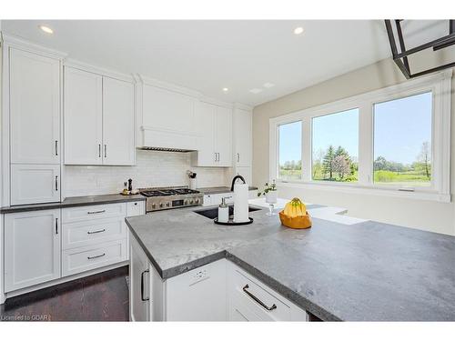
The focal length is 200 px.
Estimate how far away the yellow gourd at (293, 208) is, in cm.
137.2
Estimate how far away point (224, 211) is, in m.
1.41
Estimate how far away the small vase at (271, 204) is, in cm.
172.2
